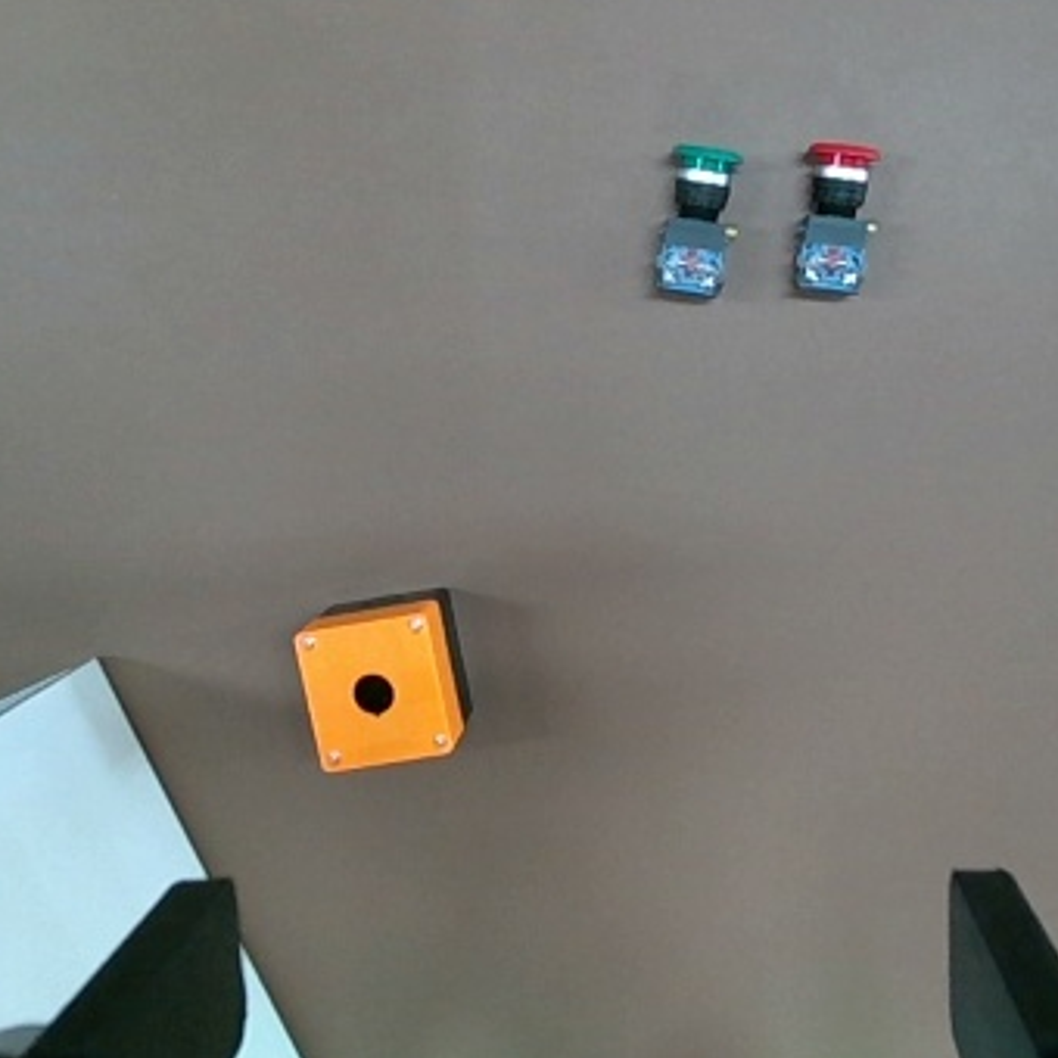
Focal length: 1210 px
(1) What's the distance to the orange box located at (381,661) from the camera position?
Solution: 63.5 centimeters.
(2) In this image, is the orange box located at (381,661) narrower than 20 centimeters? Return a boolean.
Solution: True
